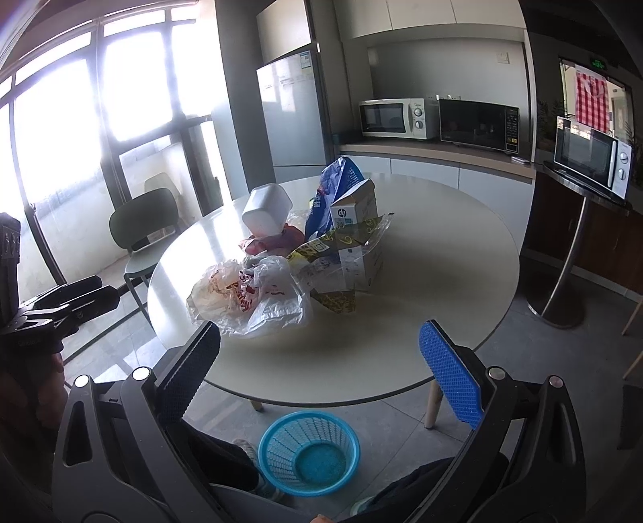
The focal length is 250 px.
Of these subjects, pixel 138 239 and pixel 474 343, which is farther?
pixel 138 239

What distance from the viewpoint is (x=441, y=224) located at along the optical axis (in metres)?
0.44

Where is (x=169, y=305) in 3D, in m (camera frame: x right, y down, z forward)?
(-0.245, 0.083, 0.344)

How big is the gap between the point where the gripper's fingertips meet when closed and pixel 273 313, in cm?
14.5

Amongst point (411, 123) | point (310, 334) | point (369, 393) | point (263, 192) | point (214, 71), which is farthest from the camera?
point (214, 71)

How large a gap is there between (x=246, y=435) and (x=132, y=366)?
2.871 feet

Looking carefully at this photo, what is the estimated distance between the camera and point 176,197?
2361 millimetres

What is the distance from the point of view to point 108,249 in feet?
7.16

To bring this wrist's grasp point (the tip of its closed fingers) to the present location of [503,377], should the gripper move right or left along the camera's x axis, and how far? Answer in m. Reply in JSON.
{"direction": "right", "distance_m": 0.064}

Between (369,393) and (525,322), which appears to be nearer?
(369,393)

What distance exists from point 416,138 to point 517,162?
0.60 m

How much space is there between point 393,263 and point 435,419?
67.2cm

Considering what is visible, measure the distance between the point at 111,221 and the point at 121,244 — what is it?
16.9 centimetres

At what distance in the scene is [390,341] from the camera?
0.805 ft

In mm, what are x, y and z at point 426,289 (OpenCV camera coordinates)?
(140, 46, 303)

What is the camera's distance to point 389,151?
1238 millimetres

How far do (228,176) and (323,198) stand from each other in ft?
6.40

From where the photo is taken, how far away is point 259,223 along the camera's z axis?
0.36m

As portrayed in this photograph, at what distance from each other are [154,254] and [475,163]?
1.76m

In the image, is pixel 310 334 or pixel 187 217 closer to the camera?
pixel 310 334

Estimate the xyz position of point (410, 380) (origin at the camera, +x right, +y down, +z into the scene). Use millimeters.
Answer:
(84, 118, 200)

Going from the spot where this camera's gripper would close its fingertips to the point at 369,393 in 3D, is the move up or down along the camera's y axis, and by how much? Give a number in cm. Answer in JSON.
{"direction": "down", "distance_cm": 9.0}

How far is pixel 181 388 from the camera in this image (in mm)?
73

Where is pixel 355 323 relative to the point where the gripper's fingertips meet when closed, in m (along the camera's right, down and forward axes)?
(0.039, 0.043, 0.147)

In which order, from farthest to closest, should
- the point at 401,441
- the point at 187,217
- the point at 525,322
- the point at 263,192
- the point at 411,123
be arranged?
the point at 187,217 → the point at 411,123 → the point at 525,322 → the point at 401,441 → the point at 263,192

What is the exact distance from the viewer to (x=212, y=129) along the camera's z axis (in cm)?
186.5

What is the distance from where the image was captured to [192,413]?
32.34 inches
